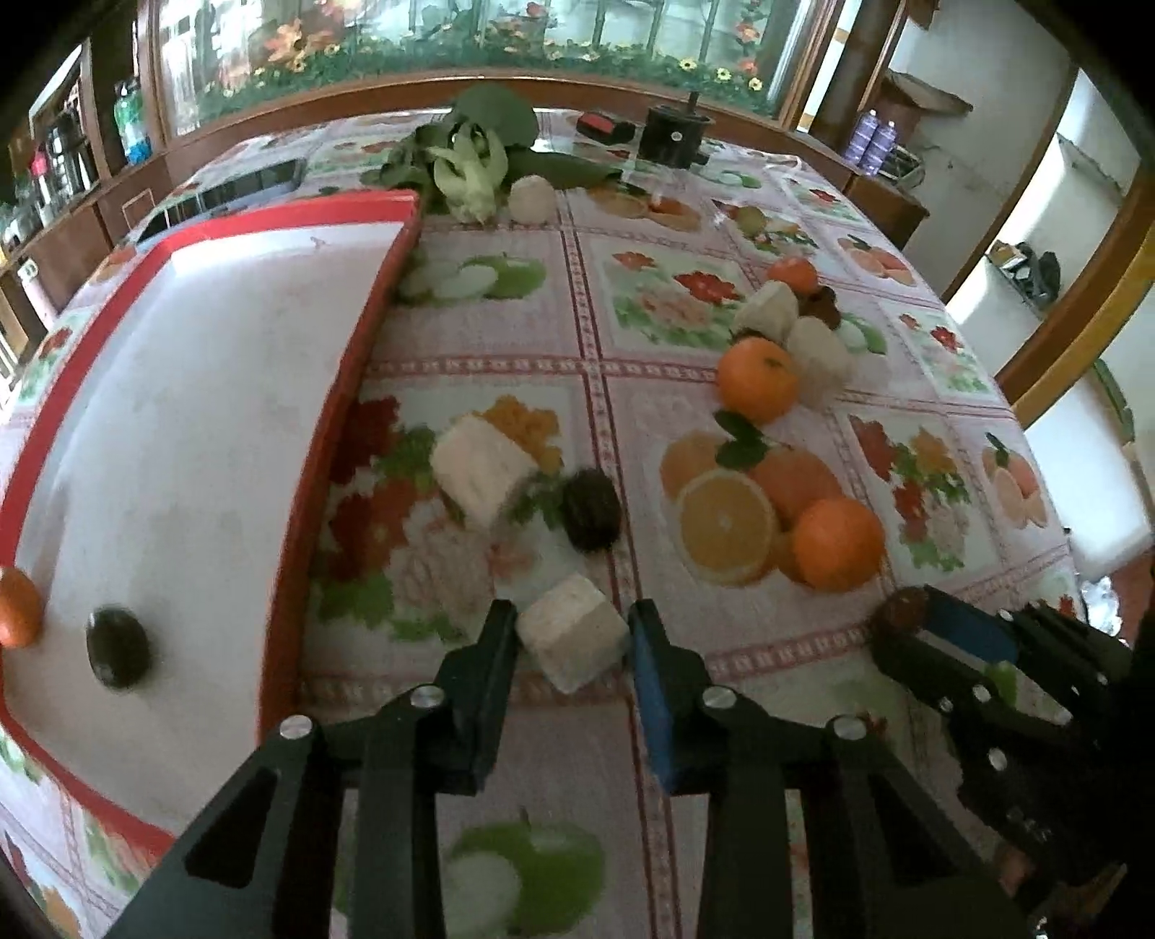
Confirm or deny: the dark fruit located at x=591, y=510 is wider than 0.8 cm. Return JSON.
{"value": true}
Find which of the dark fruit located at x=591, y=510 and the tangerine located at x=756, y=370 lies farther from the camera. Return JSON.
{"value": "tangerine"}
